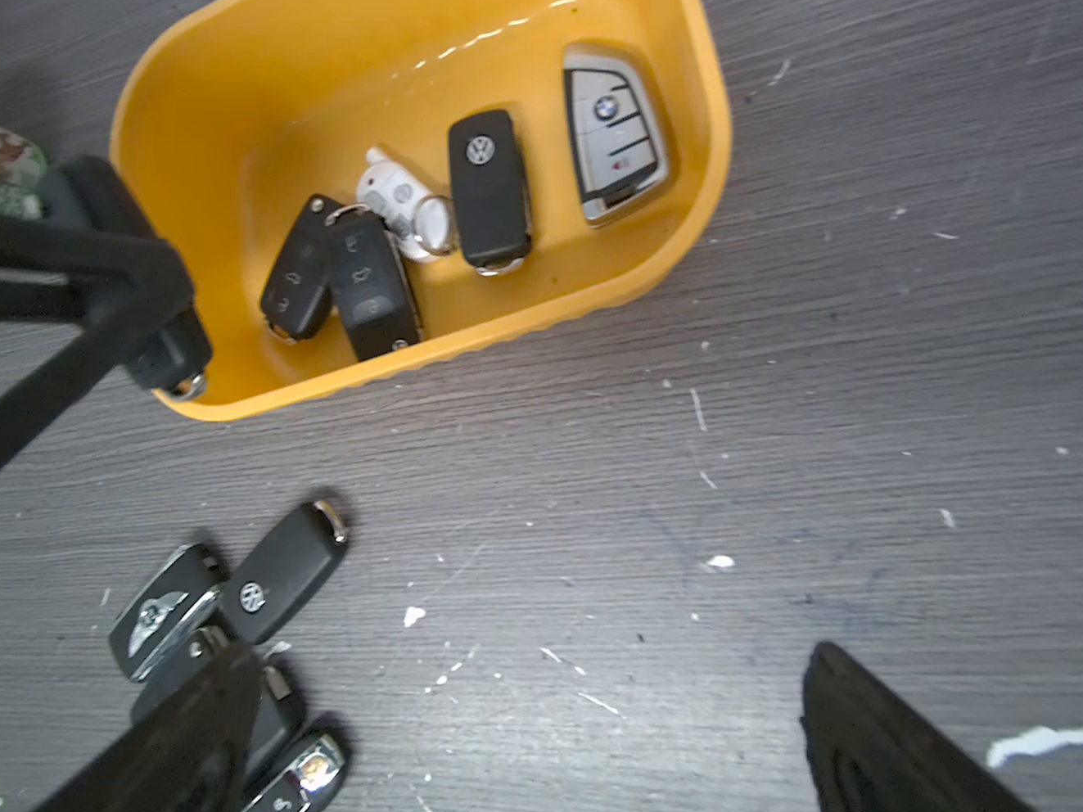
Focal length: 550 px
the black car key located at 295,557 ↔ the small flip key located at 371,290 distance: 4.7 inches
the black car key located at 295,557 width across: 1.3 inches
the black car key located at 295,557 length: 2.7 inches
